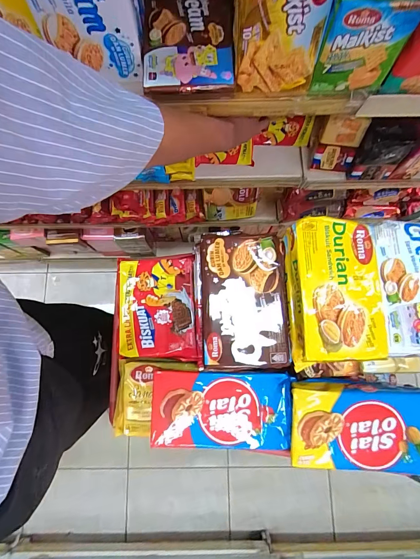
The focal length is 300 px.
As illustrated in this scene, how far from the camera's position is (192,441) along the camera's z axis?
486mm

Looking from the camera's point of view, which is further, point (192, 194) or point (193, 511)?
point (193, 511)

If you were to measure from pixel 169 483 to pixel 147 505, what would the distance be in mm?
116

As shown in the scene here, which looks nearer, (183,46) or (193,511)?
(183,46)

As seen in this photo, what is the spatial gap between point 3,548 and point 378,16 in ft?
5.881

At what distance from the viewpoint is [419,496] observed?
4.236 ft

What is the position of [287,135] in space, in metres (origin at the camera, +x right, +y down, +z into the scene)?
(0.178, -0.332, 0.676)

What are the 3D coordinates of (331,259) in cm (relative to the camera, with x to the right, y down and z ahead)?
(17.1, -2.9, 42.7)

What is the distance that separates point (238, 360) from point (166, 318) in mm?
152

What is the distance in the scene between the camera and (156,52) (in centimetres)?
39.3

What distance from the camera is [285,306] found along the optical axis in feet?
1.462

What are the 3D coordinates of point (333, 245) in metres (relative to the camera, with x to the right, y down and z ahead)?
(0.175, -0.050, 0.431)

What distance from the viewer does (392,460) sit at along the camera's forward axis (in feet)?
1.522

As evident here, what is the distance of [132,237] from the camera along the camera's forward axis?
1.048 m

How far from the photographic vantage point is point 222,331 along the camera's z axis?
43.6 cm

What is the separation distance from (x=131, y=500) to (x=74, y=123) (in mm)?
1488

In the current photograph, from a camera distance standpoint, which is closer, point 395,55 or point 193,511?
point 395,55

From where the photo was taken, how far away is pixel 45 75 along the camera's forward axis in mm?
171

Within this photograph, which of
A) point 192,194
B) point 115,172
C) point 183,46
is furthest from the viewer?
point 192,194

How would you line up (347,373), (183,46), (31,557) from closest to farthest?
(183,46), (347,373), (31,557)

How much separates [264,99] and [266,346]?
35.2 centimetres

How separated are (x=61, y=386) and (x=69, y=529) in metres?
1.215

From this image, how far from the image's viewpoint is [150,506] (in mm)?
1275
